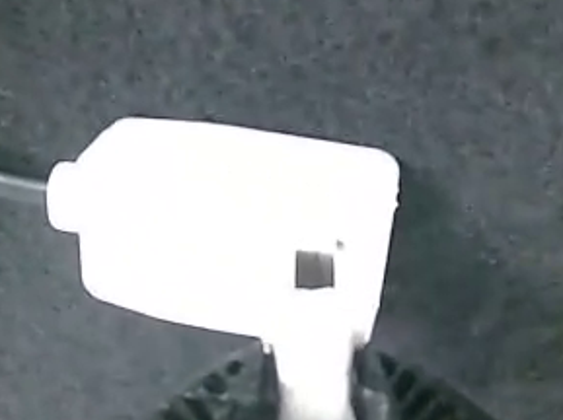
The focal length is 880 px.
1. The spot at pixel x=199, y=55 or the spot at pixel x=71, y=240: which one is nearer the camera? Reply in plain English.
It's the spot at pixel x=199, y=55.
2. Tell me how far it is between the spot at pixel x=363, y=362 and the white socket at x=228, y=226. Reply in plain English.
Best guess: 3.0 cm.
3. Depth reading at the spot at pixel x=172, y=4? Reply in plain English.
Estimated at 13.6 cm.
4. Report the point-to-point distance between the spot at pixel x=172, y=4 and the spot at pixel x=199, y=55. Reply in plain English.
It's about 0.8 cm.
5. From where this photo was taken, how far away is the white socket at x=228, y=226? Reply in plain English.
The depth is 13.8 cm.
6. Compared to the spot at pixel x=265, y=360, how much farther from the lens is the spot at pixel x=406, y=279? Reply in plain English.
Depth difference is 2.2 cm.
7. Checking: how far is the spot at pixel x=363, y=362 from my camera right now? Reply in plain English.
Somewhere near 13.0 cm.
